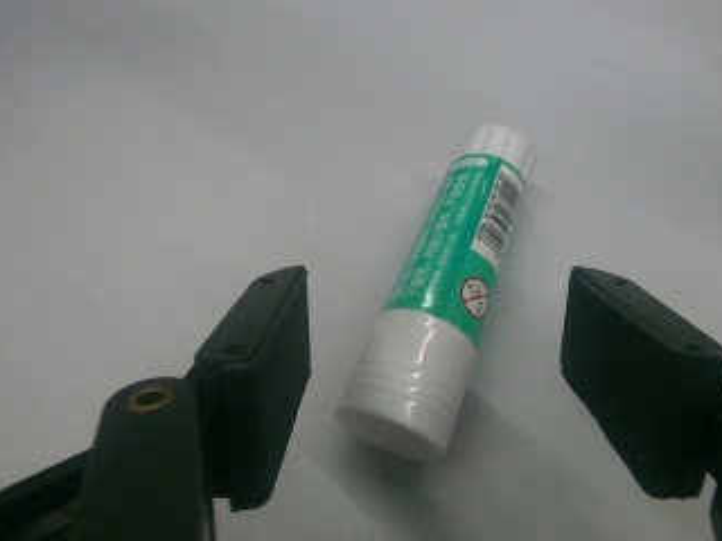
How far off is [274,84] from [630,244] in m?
0.150

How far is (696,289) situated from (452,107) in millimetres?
108

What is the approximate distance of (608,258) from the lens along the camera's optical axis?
0.146m

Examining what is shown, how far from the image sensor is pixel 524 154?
0.476 feet

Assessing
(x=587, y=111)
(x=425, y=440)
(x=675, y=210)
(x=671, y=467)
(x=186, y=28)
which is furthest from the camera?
(x=186, y=28)

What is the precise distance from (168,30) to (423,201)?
0.523ft

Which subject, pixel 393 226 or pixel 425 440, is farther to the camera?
pixel 393 226

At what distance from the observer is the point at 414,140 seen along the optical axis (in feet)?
0.596

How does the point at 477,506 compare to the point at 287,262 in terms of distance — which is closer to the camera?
the point at 477,506

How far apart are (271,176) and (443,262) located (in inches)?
3.19

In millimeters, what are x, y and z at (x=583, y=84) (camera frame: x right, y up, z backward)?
(91, 77, -197)

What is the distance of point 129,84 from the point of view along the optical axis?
209 mm

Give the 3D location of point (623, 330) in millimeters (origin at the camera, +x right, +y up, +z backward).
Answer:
(41, -9, -75)

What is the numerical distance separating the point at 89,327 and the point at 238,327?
0.090 m

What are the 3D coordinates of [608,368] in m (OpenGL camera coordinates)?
(0.041, -0.016, -0.079)

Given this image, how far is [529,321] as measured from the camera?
13.5cm

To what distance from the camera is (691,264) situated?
14.2 centimetres

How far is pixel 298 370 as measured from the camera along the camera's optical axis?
0.087 metres

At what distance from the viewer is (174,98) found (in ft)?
0.665

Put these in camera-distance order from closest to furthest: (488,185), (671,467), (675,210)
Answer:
(671,467), (488,185), (675,210)

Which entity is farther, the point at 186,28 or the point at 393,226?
the point at 186,28

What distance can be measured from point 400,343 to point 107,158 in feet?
0.454

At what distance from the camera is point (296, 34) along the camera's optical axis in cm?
22.7
